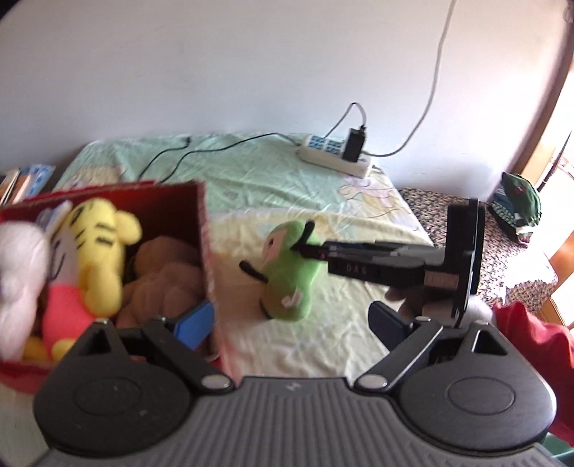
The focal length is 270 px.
Find the depth of the brown bear. Answer in a sentence. Not visible? Then just say "NOT_FOUND".
Answer:
The depth is 7.7 inches.
Given 20 inches, is the surface at column 189, row 217 nearer the camera than that?
Answer:
yes
Where in the image do you see the green plush toy, and how far from the camera (in inches)? Not visible? Then just say "NOT_FOUND".
Answer:
column 287, row 283, 10.7 inches
Tell me if the white power strip is beyond 45 inches from the camera. Not visible? Then just say "NOT_FOUND".
Answer:
no
